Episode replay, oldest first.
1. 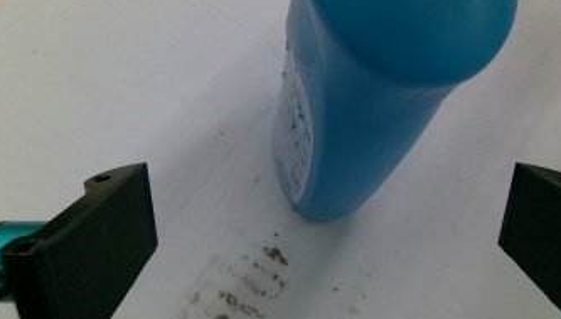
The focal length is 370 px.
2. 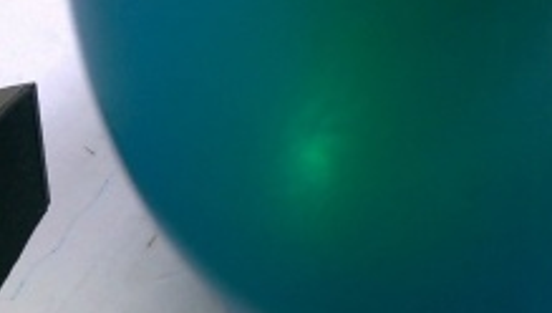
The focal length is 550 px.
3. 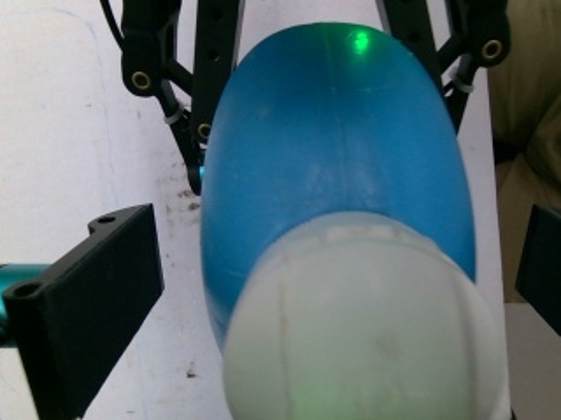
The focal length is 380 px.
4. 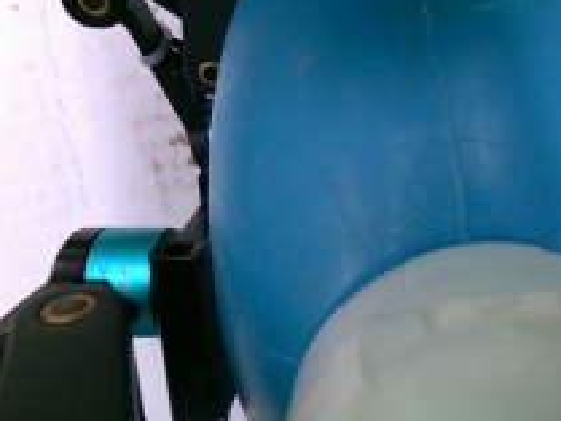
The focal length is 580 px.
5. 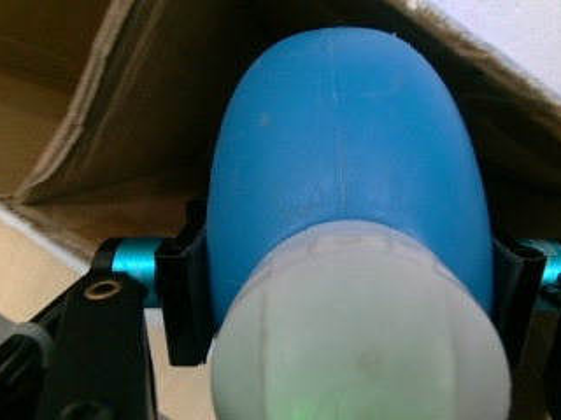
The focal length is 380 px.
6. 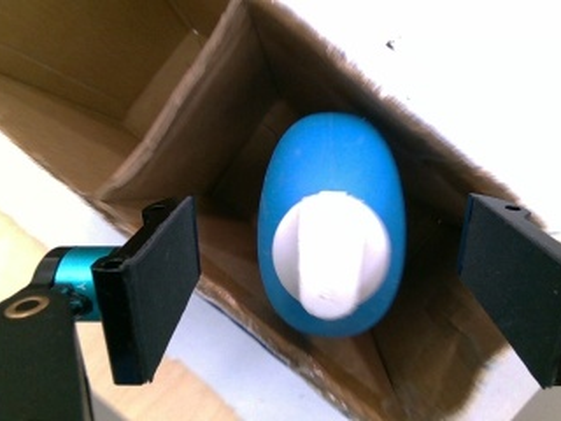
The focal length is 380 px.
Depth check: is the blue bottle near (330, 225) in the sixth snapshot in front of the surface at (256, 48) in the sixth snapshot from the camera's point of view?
Yes

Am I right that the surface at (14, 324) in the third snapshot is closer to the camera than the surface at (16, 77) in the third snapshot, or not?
Yes

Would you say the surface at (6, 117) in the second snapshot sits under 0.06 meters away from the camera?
No

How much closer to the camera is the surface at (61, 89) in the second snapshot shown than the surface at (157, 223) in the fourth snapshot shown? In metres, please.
0.109

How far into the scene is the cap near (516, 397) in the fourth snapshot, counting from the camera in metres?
0.053

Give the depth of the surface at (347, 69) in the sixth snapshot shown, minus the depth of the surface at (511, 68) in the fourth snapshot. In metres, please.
0.064

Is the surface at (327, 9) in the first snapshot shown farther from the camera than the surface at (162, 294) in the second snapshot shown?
No

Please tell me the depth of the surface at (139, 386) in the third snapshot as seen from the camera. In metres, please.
0.312

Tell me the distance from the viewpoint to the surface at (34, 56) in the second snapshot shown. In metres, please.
0.200

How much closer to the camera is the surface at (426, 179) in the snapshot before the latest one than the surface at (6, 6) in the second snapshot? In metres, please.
0.130

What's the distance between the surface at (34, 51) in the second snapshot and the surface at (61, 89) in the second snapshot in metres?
0.020

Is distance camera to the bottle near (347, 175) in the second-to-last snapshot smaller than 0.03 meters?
No

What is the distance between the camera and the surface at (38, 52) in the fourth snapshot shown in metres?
0.302

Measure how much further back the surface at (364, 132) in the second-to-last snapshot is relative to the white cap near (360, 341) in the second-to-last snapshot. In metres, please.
0.022

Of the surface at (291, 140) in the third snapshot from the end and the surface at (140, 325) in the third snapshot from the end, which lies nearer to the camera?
surface at (291, 140) in the third snapshot from the end

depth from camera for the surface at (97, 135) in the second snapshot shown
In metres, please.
0.194

